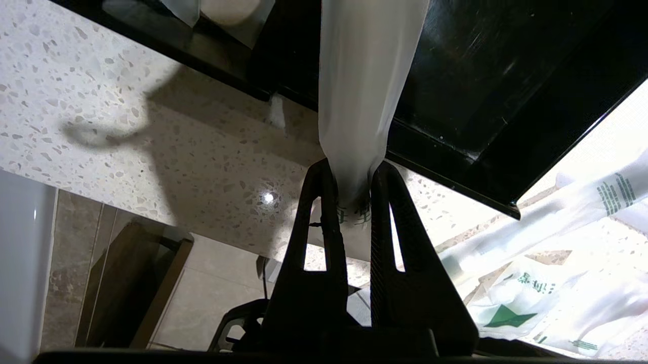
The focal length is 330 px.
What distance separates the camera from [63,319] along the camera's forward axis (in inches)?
25.09

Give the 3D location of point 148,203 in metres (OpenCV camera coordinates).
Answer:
(-0.108, 0.012, 0.201)

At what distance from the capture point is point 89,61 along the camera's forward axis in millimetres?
157

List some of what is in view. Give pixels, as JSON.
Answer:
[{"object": "clear plastic packet", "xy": [362, 91]}]

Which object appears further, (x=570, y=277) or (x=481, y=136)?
(x=570, y=277)

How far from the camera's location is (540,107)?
162 mm

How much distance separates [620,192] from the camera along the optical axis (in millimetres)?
202

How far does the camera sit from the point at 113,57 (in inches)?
6.18

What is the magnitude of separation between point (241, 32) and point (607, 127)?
20.5cm

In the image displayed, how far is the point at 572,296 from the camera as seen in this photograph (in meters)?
0.262

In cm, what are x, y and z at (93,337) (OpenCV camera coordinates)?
(-60.1, 39.8, 84.7)

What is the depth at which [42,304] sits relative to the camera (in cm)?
60.4

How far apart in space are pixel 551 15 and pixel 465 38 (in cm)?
3.7

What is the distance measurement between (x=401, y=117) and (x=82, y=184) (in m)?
0.187

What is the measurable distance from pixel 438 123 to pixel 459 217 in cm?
6.9

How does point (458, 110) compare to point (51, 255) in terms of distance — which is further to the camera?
point (51, 255)

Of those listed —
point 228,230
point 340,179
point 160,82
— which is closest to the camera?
point 340,179

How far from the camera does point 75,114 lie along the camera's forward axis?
0.170 meters
